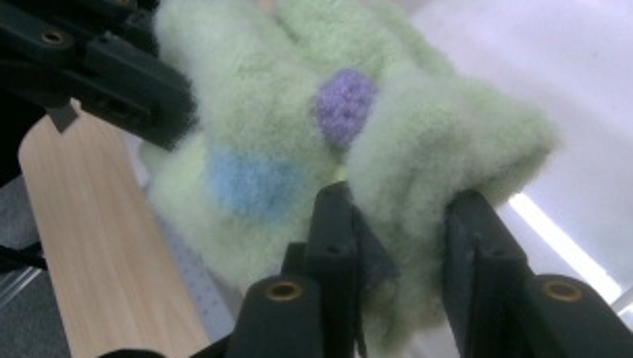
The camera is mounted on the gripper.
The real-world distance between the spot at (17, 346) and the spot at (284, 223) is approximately 148.3 centimetres.
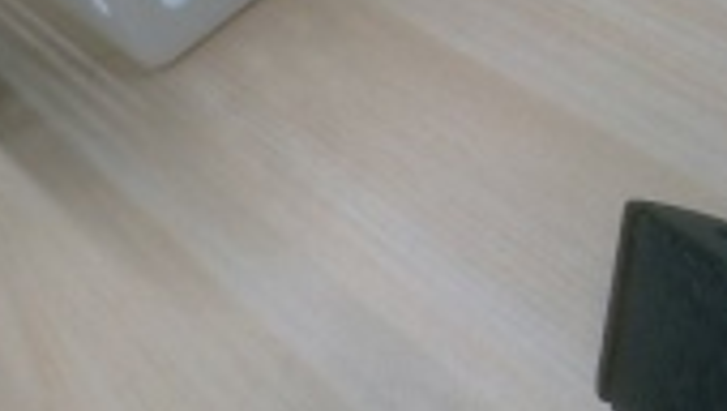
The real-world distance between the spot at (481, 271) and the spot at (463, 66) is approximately 5.6 centimetres.
